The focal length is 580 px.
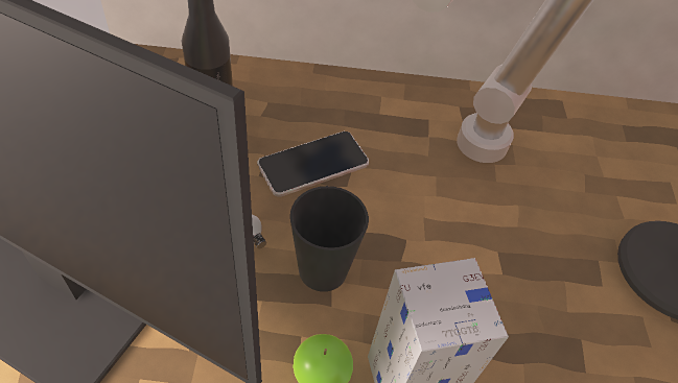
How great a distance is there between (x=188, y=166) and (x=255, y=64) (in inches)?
26.13

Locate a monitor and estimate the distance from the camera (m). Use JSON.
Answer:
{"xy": [63, 174], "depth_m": 0.375}

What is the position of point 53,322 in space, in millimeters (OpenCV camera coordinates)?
(-312, 144, 619)

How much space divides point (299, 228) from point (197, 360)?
0.180 metres

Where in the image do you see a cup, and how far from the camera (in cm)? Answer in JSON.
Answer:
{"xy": [327, 228], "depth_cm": 68.4}

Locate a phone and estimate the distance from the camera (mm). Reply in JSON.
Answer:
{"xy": [311, 163], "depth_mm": 793}

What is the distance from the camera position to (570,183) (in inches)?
32.29

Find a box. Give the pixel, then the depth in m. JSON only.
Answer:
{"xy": [433, 338], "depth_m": 0.455}

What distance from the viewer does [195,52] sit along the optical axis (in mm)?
715

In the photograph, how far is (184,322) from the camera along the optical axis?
1.542 feet

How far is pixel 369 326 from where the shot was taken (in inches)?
26.03

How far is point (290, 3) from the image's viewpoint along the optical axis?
1.110m

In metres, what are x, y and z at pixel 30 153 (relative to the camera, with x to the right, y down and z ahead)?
(-0.205, -0.025, 0.377)

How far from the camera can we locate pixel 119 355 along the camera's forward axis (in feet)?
1.991

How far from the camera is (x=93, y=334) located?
0.615 meters

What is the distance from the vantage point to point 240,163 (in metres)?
0.268

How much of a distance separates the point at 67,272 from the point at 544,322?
20.48 inches
